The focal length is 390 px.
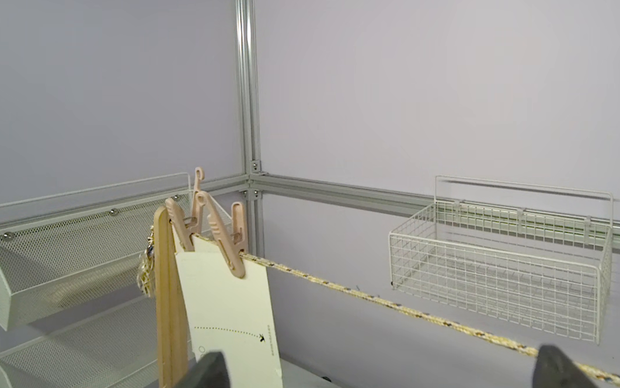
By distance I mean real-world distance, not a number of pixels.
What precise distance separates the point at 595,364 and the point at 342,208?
49.6 centimetres

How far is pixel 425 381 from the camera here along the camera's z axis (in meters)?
0.766

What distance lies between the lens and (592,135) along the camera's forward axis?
0.482 m

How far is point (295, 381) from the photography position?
915mm

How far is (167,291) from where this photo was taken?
18.29 inches

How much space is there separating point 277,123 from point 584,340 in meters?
0.705

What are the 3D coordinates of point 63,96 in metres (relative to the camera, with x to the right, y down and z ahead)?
(-0.395, -0.154, 0.709)

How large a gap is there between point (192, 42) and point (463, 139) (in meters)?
0.590

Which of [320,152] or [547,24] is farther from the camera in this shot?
[320,152]

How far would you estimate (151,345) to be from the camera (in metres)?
0.838

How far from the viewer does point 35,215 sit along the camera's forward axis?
0.705 m

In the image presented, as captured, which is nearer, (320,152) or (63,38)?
(63,38)

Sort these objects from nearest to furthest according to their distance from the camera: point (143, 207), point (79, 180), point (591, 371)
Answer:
point (591, 371), point (79, 180), point (143, 207)

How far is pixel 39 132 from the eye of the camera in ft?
2.278

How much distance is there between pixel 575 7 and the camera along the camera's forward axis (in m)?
0.464

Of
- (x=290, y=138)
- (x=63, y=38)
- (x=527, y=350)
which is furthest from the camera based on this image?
(x=290, y=138)

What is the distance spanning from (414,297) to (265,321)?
0.456 m

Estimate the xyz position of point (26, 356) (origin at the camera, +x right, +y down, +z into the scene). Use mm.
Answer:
(-417, 221, 708)

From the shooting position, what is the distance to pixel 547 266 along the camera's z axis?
1.822ft

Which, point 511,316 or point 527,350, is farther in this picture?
point 511,316

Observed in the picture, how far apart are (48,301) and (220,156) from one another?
41.9 centimetres

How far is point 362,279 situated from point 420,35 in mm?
465

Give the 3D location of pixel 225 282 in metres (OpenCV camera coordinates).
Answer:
(-0.071, 0.071, 0.379)
